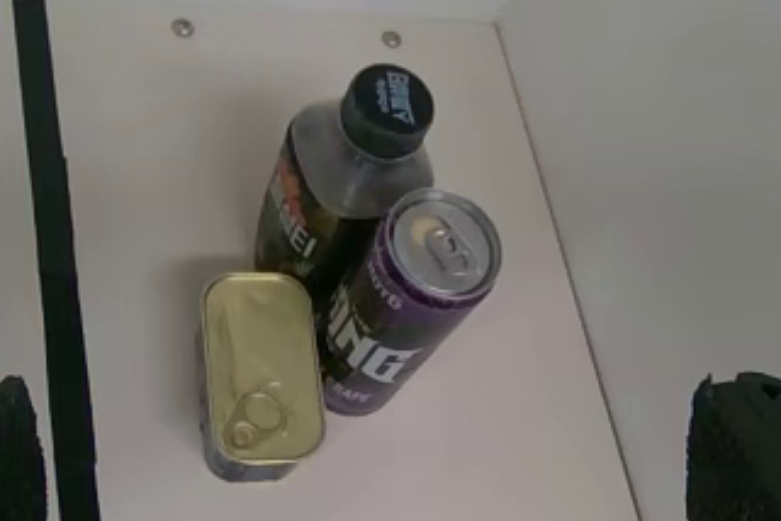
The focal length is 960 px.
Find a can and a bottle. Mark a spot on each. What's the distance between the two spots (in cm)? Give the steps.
Can: pixel (436, 256), depth ~ 41.3 cm
Bottle: pixel (354, 159), depth ~ 43.3 cm
Offset across the image ~ 5.9 cm
Depth offset = 43.3 - 41.3 = 2.0 cm
Straight-line distance = sqrt(offset across the image**2 + depth offset**2) = sqrt(5.9**2 + 2.0**2) = 6.2 cm
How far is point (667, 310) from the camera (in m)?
0.54
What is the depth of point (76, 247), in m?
0.51
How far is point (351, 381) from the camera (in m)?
0.49
